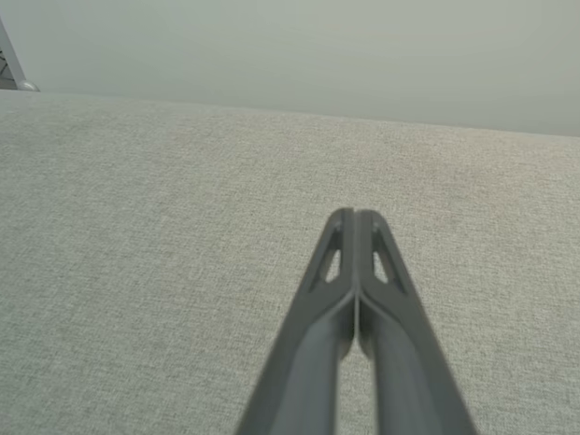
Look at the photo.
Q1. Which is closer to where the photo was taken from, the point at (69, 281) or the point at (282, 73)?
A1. the point at (69, 281)

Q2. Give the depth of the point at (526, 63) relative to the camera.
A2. 54.7 centimeters

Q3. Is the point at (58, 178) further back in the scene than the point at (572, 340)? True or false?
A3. true

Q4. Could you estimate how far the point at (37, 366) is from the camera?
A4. 25.1 centimeters

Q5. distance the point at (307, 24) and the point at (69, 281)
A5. 46.4 centimeters

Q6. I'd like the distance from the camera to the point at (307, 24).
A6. 60.9 centimeters

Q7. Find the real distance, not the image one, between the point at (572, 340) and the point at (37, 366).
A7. 27.9 centimeters

